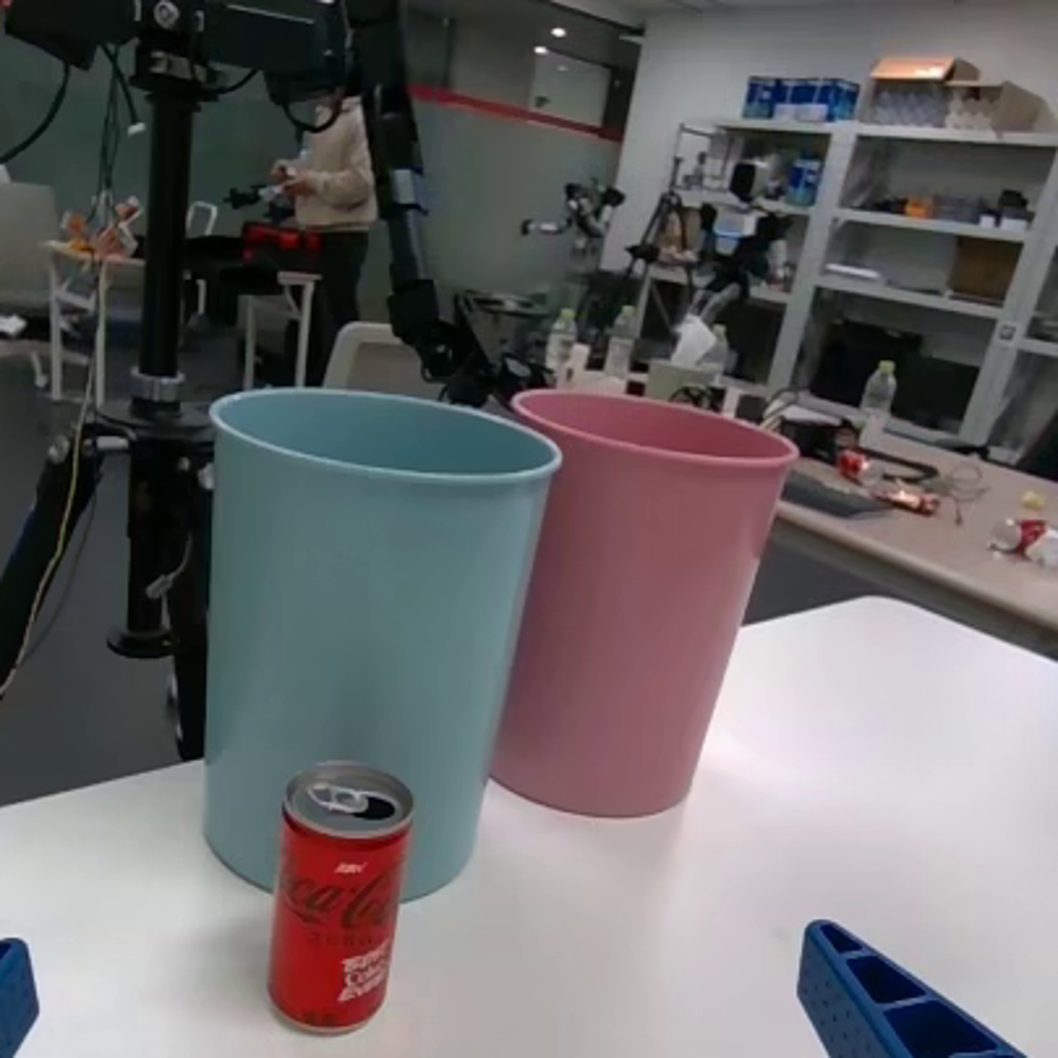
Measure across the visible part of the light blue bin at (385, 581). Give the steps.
Real size: about 14.3 cm
Endpoints: (209, 632), (511, 654)
Apparent size = sqrt((511 - 209)^2 + (654 - 632)^2) = 303 px
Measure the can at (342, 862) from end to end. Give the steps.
Real size: about 11.1 cm
Endpoints: (327, 1031), (352, 763)
Apparent size = sqrt((352 - 327)^2 + (1031 - 763)^2) = 269 px
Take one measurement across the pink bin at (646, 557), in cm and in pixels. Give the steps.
Real size: about 26.2 cm
Endpoints: (615, 814), (658, 403)
Apparent size = sqrt((658 - 615)^2 + (814 - 403)^2) = 413 px
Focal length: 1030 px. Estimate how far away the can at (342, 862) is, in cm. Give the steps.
Depth = focal length * real size / apparent size = 1030 * 11.1 / 269 = 42.5 cm
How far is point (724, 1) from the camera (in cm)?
715.5
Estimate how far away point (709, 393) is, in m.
2.374
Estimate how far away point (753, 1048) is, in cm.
45.2
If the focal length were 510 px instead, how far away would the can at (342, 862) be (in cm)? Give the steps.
Depth = focal length * real size / apparent size = 510 * 11.1 / 269 = 21.0 cm
